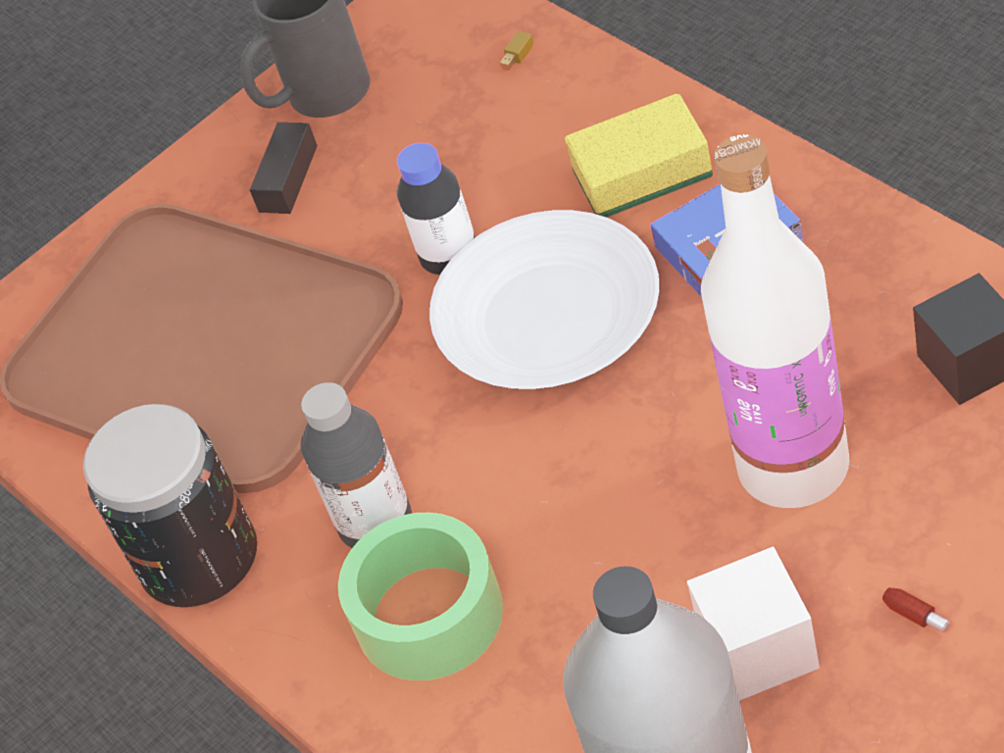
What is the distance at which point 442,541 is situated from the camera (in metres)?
1.492

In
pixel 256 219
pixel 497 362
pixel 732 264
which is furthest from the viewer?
pixel 256 219

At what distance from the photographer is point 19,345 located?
1718 mm

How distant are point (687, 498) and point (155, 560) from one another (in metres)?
0.359

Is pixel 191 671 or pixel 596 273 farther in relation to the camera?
pixel 191 671

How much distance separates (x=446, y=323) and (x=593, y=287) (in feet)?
0.366

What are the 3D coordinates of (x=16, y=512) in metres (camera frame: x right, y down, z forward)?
(-0.579, 0.162, 2.674)

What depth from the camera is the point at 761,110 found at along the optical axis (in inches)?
111.94

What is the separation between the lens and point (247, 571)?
1543mm

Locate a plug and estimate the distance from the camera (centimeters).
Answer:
(914, 609), 141.1 centimeters

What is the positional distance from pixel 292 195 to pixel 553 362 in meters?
0.286

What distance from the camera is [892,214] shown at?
163.8 centimetres

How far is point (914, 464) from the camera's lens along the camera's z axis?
4.911ft

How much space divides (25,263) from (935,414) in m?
0.736

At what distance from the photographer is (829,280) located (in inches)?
63.41

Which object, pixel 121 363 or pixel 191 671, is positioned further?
pixel 191 671

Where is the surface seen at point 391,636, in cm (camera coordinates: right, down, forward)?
(-7.1, 16.7, 143.6)

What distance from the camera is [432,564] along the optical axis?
59.80 inches
